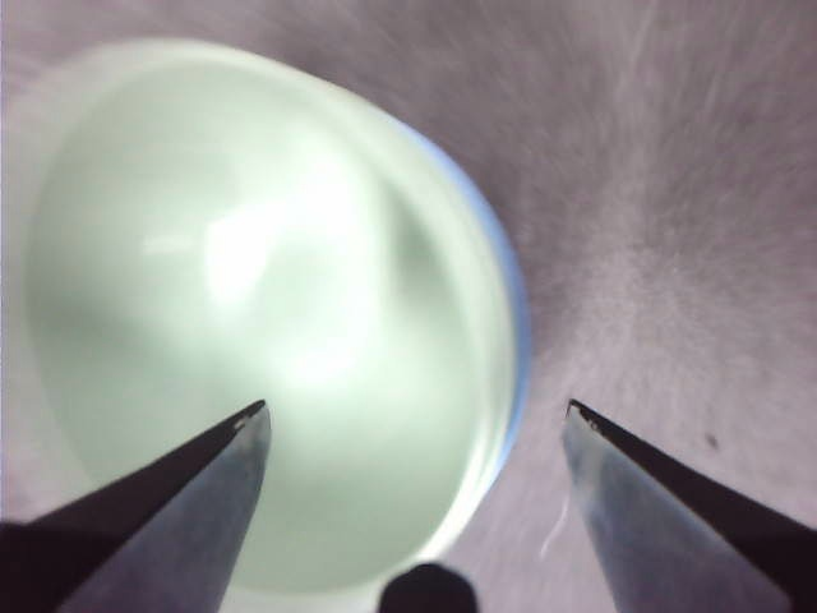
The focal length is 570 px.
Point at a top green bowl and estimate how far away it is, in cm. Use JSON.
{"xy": [257, 321], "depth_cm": 19.9}
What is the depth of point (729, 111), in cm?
16.4
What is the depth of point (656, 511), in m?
0.09
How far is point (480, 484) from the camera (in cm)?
14.4
